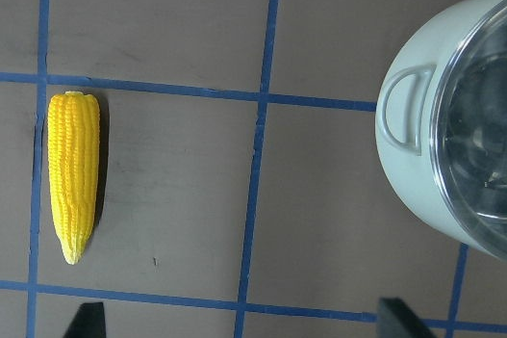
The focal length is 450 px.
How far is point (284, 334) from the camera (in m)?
0.510
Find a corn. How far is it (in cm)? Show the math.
Pixel: (72, 111)
Endpoints: (73, 91), (73, 263)
Size in pixels = 263 - 91 = 172 px
Actual size: about 18.2 cm
Depth = focal length * actual size / size in pixels = 450 * 18.2 / 172 = 47.6 cm
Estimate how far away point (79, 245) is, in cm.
47.1
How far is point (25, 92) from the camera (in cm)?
48.5
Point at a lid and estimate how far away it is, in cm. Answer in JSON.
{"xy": [470, 105], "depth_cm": 42.5}
